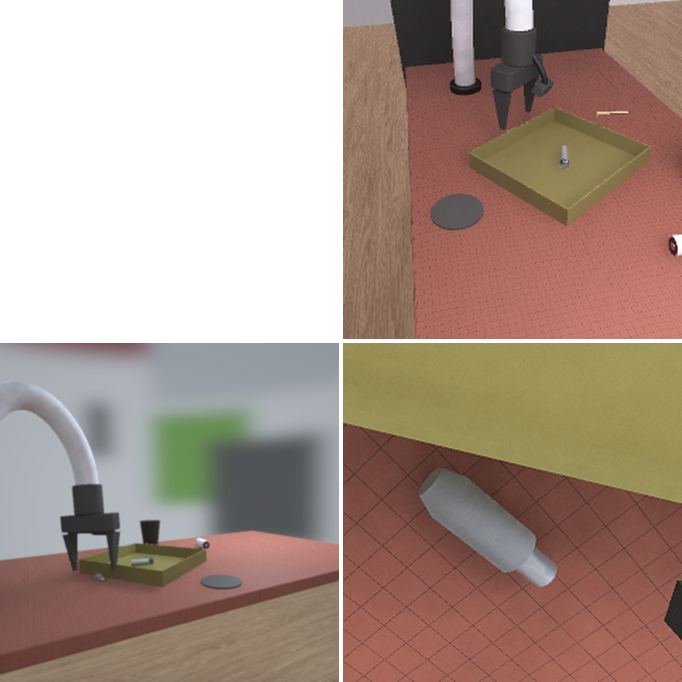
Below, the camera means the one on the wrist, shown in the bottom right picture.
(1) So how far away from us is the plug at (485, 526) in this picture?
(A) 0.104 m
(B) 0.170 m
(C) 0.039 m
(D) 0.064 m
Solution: (A) 0.104 m
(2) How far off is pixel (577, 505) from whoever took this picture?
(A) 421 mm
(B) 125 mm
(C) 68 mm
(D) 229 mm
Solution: (B) 125 mm
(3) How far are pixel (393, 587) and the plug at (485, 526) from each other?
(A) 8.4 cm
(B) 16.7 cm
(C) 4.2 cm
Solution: (C) 4.2 cm
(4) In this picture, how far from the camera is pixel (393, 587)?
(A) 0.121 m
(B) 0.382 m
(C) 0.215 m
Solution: (A) 0.121 m
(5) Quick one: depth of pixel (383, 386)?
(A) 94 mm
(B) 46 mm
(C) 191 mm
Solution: (A) 94 mm
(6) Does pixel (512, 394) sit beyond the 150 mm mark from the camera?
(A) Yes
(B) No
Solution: (B) No
